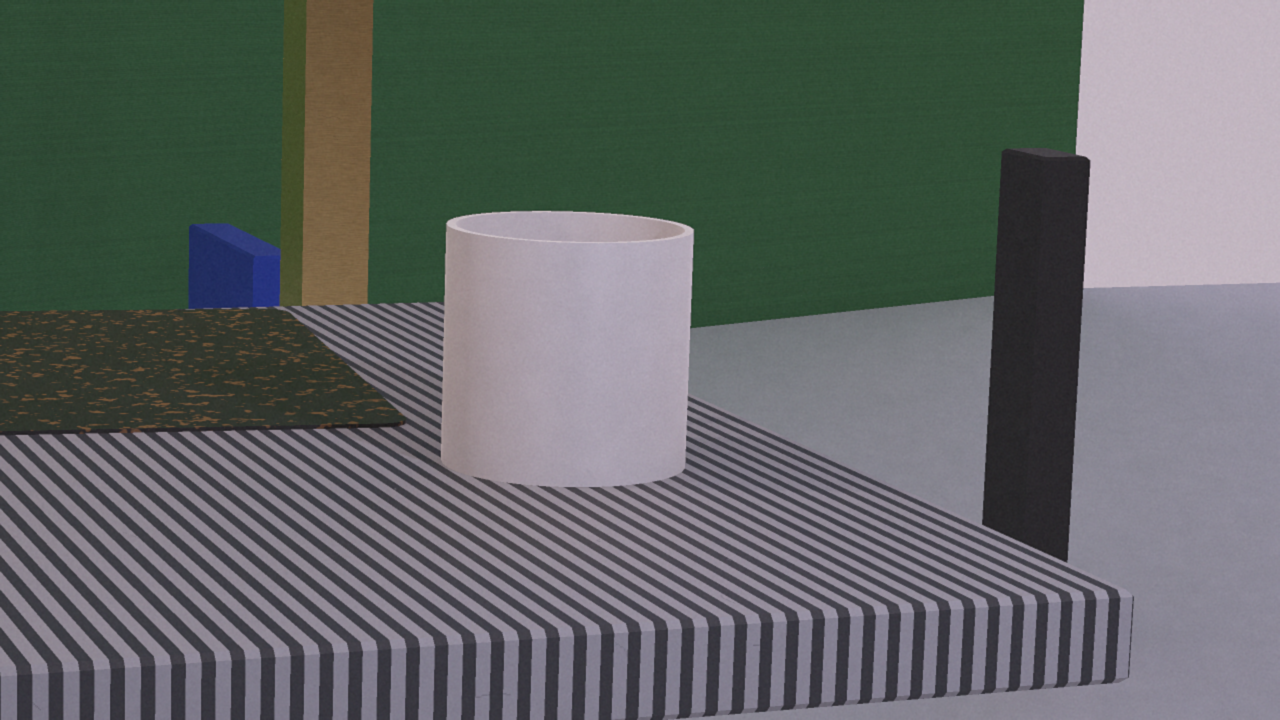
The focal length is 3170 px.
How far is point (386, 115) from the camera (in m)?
5.341
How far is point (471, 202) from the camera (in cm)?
549.0
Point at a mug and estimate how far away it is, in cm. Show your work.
Position in the image: (566, 348)
Endpoints: (444, 346), (688, 352)
Span in pixels = √((688 − 444)² + (352 − 346)²) = 244 px
Actual span ≈ 8.2 cm
Depth = focal length × actual span ÷ span in pixels = 3170 × 8.2 ÷ 244 = 106.5 cm
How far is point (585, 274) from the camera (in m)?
1.039
